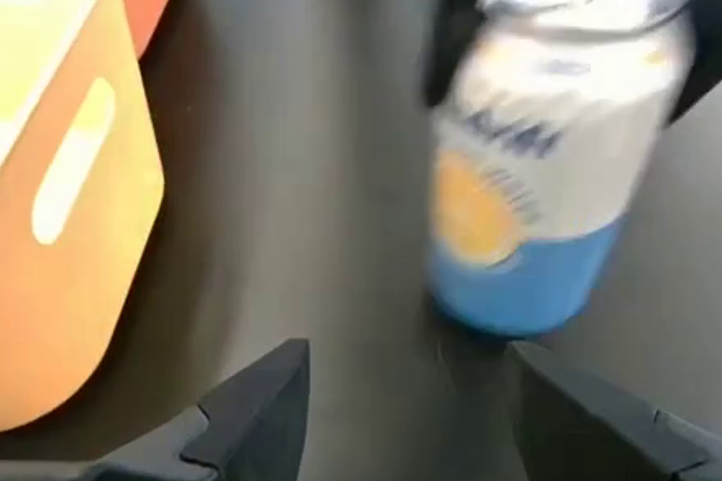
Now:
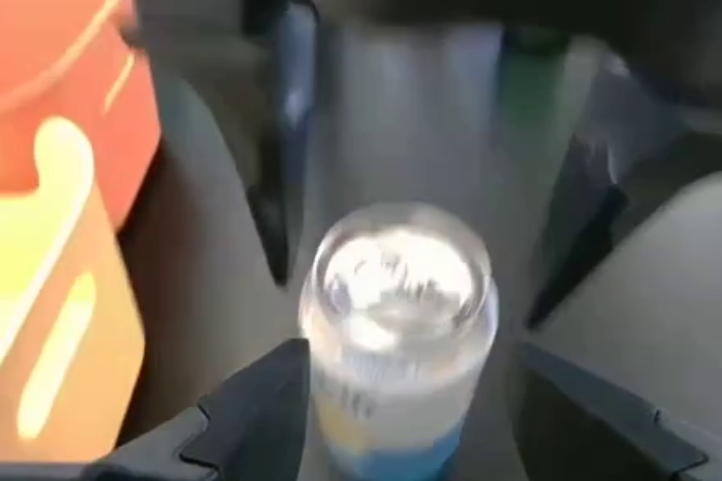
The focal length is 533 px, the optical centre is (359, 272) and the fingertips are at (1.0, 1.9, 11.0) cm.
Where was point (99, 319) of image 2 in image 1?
[119, 131]
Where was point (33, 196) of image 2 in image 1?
out of view
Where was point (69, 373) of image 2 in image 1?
[88, 184]
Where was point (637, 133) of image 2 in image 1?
out of view
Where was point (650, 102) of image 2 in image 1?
out of view
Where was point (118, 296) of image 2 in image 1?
[139, 114]
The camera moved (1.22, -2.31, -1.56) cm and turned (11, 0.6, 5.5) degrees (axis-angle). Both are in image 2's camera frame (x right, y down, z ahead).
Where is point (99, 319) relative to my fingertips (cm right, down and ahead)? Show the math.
Match in image 1: (119, 131)
Lens distortion: small
Without the rotation = (119, 131) rotated by (-11, -0.6, -5.5) degrees = (112, 259)
Parallax in y = 259 - 319 = -60 px
Pixels from centre = 259 - 272 = -13 px
Depth = (focal length * move down - pixels from centre * move ahead) / parallax = (533 * (-2.31) - (-13) * (-1.56)) / (-60) = (-1231.23 - 20.28) / (-60) = -1251.51 / (-60) = 20.9 cm
Right of the camera = (x - centre x) * depth / focal length = (99 - 359) * 20.9 / 533 = -10.2 cm
Down from the camera = (y - centre y) * depth / focal length = (319 - 272) * 20.9 / 533 = 1.8 cm
Offset = (right, down, depth) - fingertips = (-10.2, 1.8, 20.9) - (1.0, 1.9, 11.0) = (-11.2, -0.1, 9.9) cm
Is that point where the fingertips would close? no
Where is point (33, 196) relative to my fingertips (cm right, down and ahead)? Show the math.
Match in image 1: out of view, so can't triangulate
Depth by eye: about 24.1 cm
Right of the camera: about -14.9 cm
Down from the camera: about -3.5 cm
Offset = (right, down, depth) - fingertips = (-14.9, -3.5, 24.1) - (1.0, 1.9, 11.0) = (-15.9, -5.4, 13.1) cm
Is that point where the fingertips would close? no
